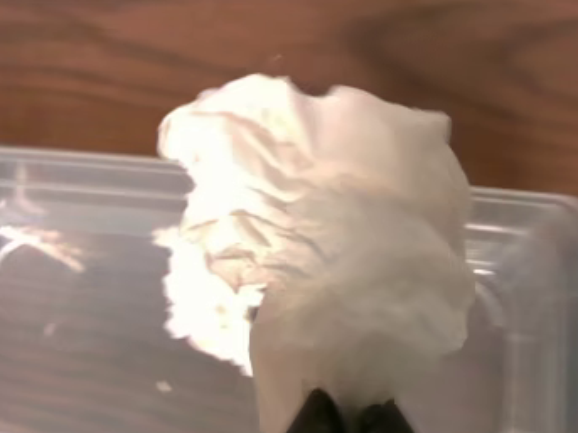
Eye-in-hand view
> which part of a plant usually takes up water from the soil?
the roots
> Measure how much further back the spot at pixel (105, 299) is relative to the spot at pixel (344, 214). Report lengths in cm. Answer in a sentence.
Measured from the camera, the spot at pixel (105, 299) sits behind the spot at pixel (344, 214) by 22.6 centimeters.
> Looking at this photo, what's the depth of the spot at pixel (432, 48)? Report lengths in cm. Answer in a sentence.
From the viewpoint of this photo, the spot at pixel (432, 48) is 32.8 centimeters away.
> please estimate depth for the crumpled white tissue at pixel (315, 223)
Report lengths in cm. Answer in a sentence.
The camera sees the crumpled white tissue at pixel (315, 223) at a depth of 8.8 centimeters.
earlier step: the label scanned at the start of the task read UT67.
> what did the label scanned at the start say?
UT67
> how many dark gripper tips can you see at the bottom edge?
there are two dark tips.
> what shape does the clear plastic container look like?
it looks rectangular with a rounded corner.
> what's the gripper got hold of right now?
a crumpled white tissue
